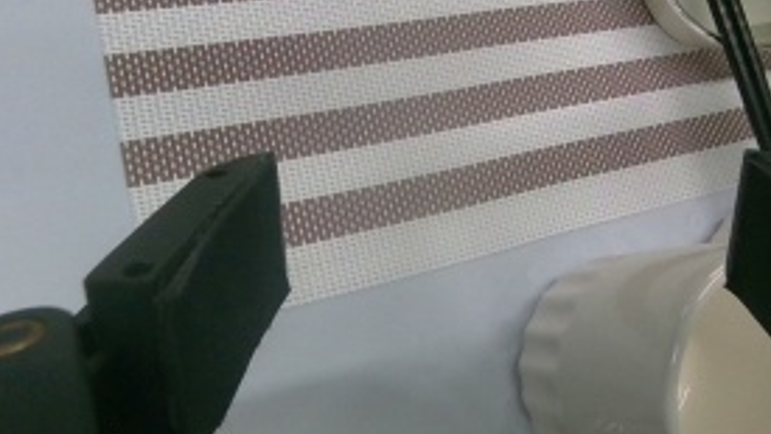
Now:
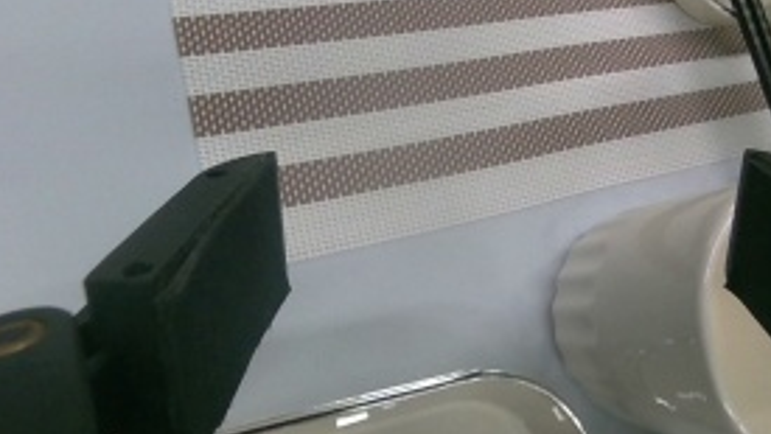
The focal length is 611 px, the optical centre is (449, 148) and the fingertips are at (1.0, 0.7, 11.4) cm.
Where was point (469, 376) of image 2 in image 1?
out of view
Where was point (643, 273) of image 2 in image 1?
[614, 333]
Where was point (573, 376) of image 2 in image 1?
out of view
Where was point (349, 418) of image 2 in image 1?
out of view
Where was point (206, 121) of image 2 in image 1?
[140, 169]
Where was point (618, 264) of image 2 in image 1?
[587, 322]
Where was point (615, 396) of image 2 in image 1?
out of view
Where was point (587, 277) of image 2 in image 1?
[553, 338]
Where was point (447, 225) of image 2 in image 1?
[408, 275]
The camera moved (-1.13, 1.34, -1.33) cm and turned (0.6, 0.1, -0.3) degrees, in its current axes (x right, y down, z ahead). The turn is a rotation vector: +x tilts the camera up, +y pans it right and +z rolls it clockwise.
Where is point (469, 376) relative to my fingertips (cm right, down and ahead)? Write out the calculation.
In image 1: out of view, so can't triangulate
Depth ≈ 14.5 cm
Right of the camera = (x - centre x) · depth / focal length = (469 - 449) · 14.5 / 611 = 0.5 cm
Down from the camera = (y - centre y) · depth / focal length = (376 - 148) · 14.5 / 611 = 5.4 cm
Offset = (right, down, depth) - fingertips = (0.5, 5.4, 14.5) - (1.0, 0.7, 11.4) = (-0.5, 4.7, 3.1) cm
Is that point where the fingertips would close? no
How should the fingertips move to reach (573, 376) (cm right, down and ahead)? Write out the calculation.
In image 1: out of view, so can't triangulate
Depth ≈ 17.1 cm
Right of the camera = (x - centre x) · depth / focal length = (573 - 449) · 17.1 / 611 = 3.5 cm
Down from the camera = (y - centre y) · depth / focal length = (376 - 148) · 17.1 / 611 = 6.4 cm
Offset = (right, down, depth) - fingertips = (3.5, 6.4, 17.1) - (1.0, 0.7, 11.4) = (2.5, 5.7, 5.7) cm
Is that point where the fingertips would close? no
